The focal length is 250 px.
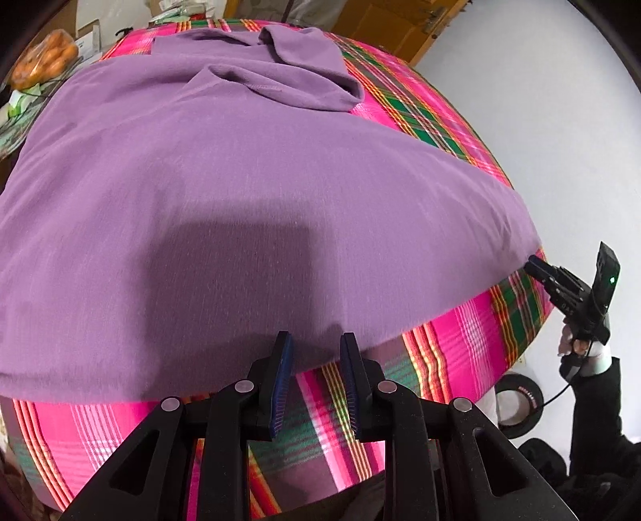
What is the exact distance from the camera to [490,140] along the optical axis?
787mm

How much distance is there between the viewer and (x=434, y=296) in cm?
16.9

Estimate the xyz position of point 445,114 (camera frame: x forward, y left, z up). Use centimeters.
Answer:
(36.7, -25.1, 32.0)

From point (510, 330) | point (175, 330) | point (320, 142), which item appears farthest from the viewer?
point (510, 330)

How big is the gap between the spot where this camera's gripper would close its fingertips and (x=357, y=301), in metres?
0.034

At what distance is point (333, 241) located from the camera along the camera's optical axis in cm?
15.4

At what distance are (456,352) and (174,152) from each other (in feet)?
0.816

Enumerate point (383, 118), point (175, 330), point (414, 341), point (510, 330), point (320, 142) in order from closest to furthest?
1. point (175, 330)
2. point (414, 341)
3. point (320, 142)
4. point (510, 330)
5. point (383, 118)

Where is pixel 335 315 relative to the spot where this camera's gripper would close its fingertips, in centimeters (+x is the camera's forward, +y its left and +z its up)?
(0.8, -1.0, 1.2)

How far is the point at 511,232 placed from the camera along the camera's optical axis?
0.264m

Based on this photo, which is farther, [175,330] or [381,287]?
[381,287]

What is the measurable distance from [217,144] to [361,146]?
0.121m

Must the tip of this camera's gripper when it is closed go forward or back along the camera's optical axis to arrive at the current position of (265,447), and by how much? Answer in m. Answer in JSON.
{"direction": "back", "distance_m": 0.028}

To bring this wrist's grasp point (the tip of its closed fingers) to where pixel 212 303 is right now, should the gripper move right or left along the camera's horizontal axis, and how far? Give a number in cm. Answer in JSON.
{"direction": "left", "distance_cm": 5.4}

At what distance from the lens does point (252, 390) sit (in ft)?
0.247

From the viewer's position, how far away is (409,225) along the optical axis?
184 mm

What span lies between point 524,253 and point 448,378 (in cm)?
25.7

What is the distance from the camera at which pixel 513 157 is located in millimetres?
712

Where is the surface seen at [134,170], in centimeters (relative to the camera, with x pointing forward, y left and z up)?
(11.7, 12.0, 6.8)

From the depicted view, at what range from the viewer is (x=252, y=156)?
15.1 cm

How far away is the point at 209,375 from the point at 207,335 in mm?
20

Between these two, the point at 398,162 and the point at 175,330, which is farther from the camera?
the point at 398,162

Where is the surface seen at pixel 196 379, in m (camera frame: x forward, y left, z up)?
(0.103, 0.060, -0.051)

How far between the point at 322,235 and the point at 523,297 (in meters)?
0.273

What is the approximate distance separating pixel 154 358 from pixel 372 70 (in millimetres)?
507

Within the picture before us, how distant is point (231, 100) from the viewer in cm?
16.0

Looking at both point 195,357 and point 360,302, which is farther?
point 360,302
